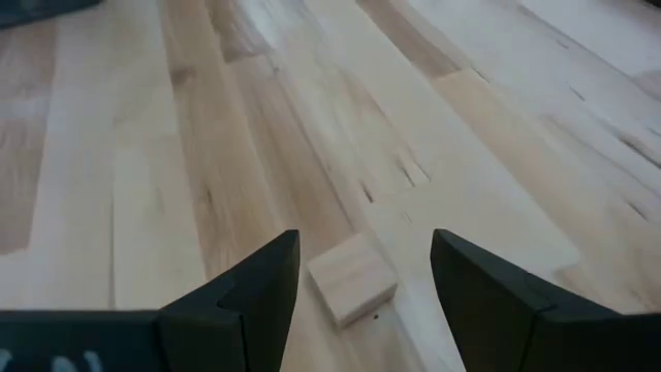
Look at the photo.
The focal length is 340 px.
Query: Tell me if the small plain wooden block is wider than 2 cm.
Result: yep
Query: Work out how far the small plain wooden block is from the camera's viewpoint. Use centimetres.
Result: 14.8 cm
